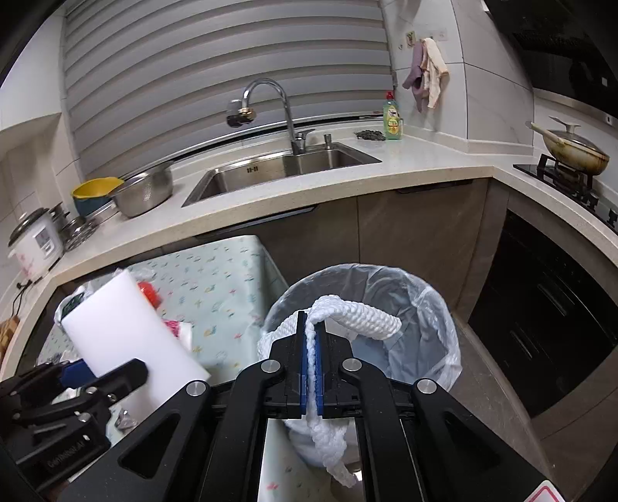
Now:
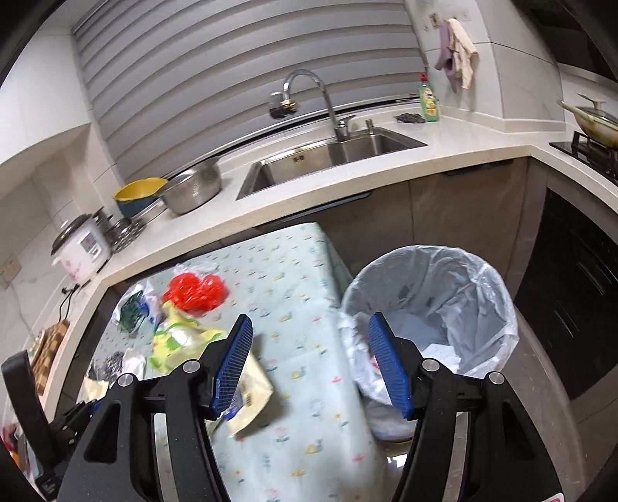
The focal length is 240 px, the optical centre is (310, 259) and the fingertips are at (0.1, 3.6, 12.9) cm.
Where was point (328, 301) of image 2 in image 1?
[252, 318]
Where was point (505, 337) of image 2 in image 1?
[445, 368]
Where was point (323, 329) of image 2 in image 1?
[243, 347]
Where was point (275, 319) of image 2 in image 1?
[199, 332]
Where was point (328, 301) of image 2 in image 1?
[252, 317]
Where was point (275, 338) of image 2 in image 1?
[197, 352]
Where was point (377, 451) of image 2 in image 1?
[307, 479]
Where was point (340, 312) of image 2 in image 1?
[262, 330]
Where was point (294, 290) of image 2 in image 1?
[221, 304]
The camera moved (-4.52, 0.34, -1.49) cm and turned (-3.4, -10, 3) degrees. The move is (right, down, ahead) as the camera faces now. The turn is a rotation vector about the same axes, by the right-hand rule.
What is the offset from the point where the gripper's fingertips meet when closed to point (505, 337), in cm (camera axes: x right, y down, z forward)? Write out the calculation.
In image 1: (445, 368)
Lens distortion: too large to triangulate
Depth ≈ 21.4 cm
Right of the camera ≈ 24.3 cm
Down from the camera ≈ 9.8 cm
From the fingertips = (right, down, depth) - fingertips = (24.3, 9.8, 21.4) - (0.1, 3.6, 12.9) = (24.2, 6.2, 8.5) cm
Would the fingertips close on that exact spot? no
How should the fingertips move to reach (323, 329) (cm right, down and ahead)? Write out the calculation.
In image 1: (243, 347)
Lens distortion: too large to triangulate
Depth ≈ 31.0 cm
Right of the camera ≈ 1.7 cm
Down from the camera ≈ 9.3 cm
From the fingertips = (right, down, depth) - fingertips = (1.7, 9.3, 31.0) - (0.1, 3.6, 12.9) = (1.6, 5.7, 18.1) cm
Would the fingertips close on that exact spot? no
